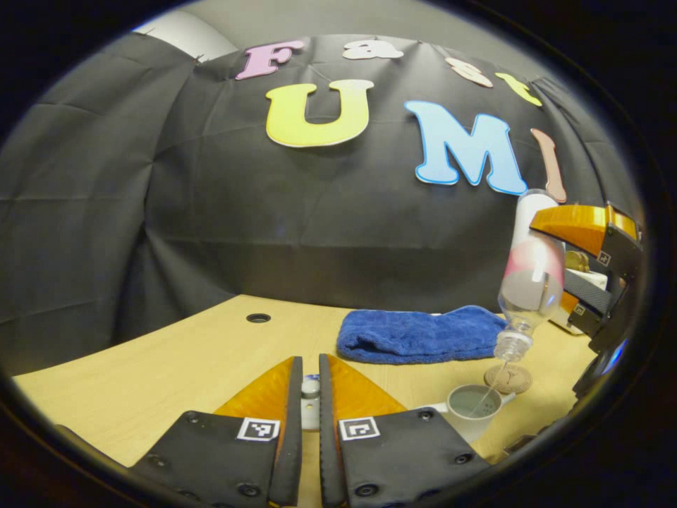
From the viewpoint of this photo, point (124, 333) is 18.4 inches away.
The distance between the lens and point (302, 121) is 21.9 inches.
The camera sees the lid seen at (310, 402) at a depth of 3.4 inches.
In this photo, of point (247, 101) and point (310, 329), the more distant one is point (247, 101).
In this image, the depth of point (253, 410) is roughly 2.7 inches.
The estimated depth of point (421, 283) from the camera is 22.8 inches.
